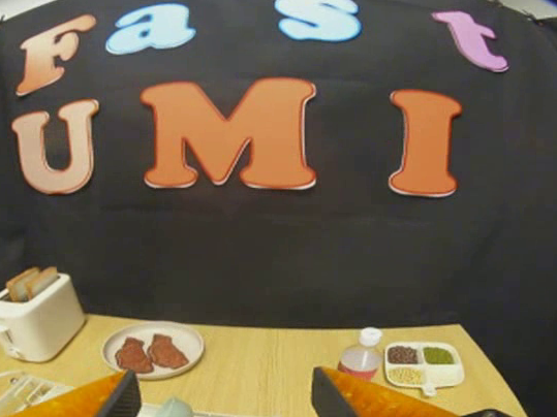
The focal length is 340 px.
Quick one: depth of the small bottle seen at column 362, row 354 (millimeters)? Just the number.
=> 403
Looking at this photo, what's the depth of pixel column 9, row 327 (millimeters)? Just the number.
=> 417
I'd like the distance from the camera to the white toaster seen at column 32, row 318. I need it in millimeters. Just the number.
=> 441
What's the z-distance of pixel column 101, row 162 from the camera (millimeters)? Just the number.
=> 710
